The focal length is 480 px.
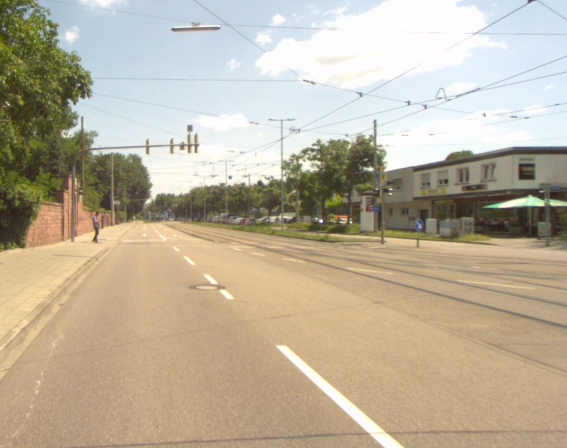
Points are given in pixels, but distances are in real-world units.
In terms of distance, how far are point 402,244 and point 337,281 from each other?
15.0 m

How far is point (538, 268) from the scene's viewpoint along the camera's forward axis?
52.4ft

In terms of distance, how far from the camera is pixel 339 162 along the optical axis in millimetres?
56273

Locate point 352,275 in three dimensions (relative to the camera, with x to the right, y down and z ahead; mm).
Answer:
(1456, 1283, 12905)

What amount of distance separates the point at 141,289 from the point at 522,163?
40.1 meters

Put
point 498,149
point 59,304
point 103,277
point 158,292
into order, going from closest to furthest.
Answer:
point 59,304 < point 158,292 < point 103,277 < point 498,149

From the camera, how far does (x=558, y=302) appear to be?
1030 centimetres

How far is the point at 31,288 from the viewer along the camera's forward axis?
9095mm

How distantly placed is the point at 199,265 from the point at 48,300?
5845 millimetres

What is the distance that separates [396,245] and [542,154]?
975 inches

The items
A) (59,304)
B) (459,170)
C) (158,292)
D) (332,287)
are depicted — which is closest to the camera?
(59,304)

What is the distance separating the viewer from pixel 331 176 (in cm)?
5649

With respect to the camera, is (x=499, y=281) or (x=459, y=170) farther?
(x=459, y=170)

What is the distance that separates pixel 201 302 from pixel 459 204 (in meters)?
49.2

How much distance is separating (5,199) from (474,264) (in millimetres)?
15845

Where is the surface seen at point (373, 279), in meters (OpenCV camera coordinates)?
(1.84, 1.29, 12.35)

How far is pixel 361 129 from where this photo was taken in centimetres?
5649

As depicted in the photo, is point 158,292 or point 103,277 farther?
point 103,277

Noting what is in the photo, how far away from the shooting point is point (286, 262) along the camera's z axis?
1551 centimetres

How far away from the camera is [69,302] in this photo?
847cm

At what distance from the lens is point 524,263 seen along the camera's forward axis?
17.5 metres

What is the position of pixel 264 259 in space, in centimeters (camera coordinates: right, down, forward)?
(-81, 117, 1627)

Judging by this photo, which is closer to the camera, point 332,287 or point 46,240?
point 332,287
